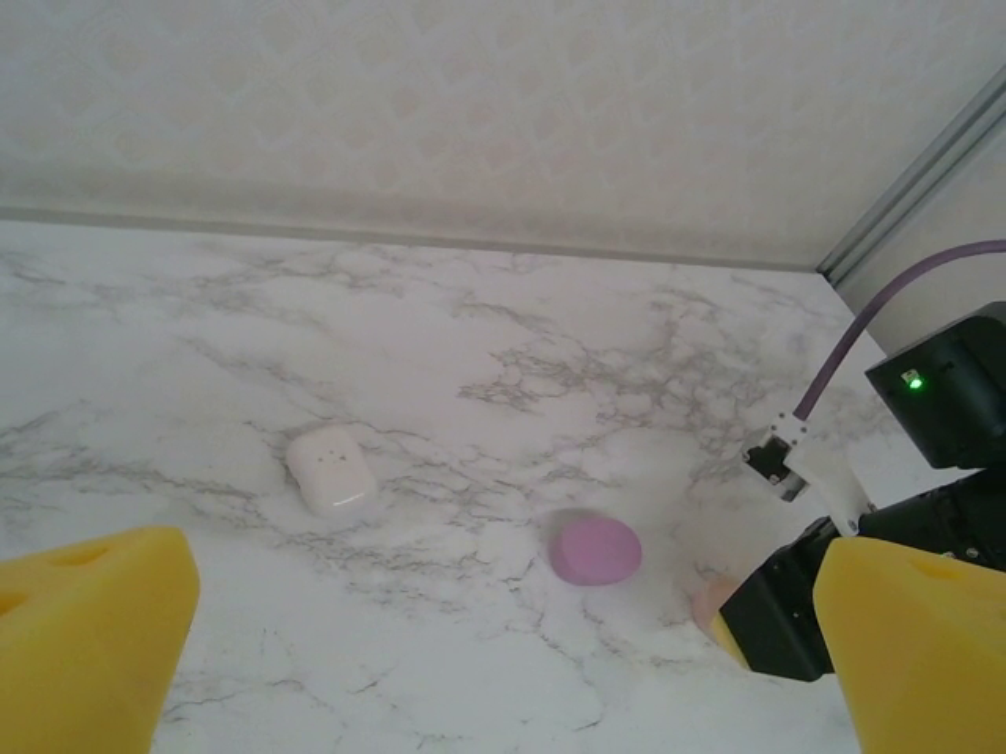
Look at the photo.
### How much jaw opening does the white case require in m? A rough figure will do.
0.04 metres

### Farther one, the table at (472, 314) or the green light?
the table

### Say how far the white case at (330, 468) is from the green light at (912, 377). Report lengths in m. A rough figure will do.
0.32 metres

